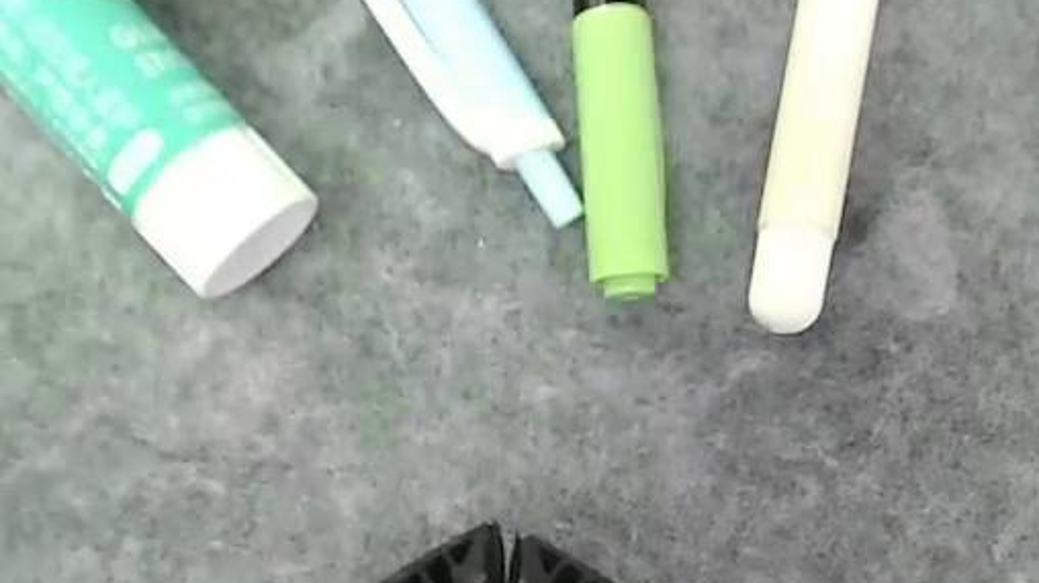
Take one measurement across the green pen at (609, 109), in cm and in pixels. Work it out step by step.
True span ≈ 1.2 cm
Edge pixels: (577, 112), (659, 106)
Span in pixels = sqrt((659 - 577)^2 + (112 - 106)^2) = 82 px
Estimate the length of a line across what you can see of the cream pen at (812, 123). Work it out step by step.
True span ≈ 1.3 cm
Edge pixels: (775, 117), (855, 131)
Span in pixels = sqrt((855 - 775)^2 + (131 - 117)^2) = 81 px
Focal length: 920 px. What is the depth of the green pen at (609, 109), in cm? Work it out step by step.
Depth = focal length * true span / span in pixels = 920 * 1.2 / 82 = 13.5 cm
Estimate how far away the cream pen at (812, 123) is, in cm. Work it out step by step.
Depth = focal length * true span / span in pixels = 920 * 1.3 / 81 = 14.8 cm
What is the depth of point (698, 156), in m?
0.145
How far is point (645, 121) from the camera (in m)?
0.131
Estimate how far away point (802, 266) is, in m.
0.139
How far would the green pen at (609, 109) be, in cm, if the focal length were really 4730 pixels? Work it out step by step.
Depth = focal length * true span / span in pixels = 4730 * 1.2 / 82 = 69.2 cm
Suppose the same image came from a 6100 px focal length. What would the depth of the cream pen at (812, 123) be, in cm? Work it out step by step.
Depth = focal length * true span / span in pixels = 6100 * 1.3 / 81 = 97.9 cm
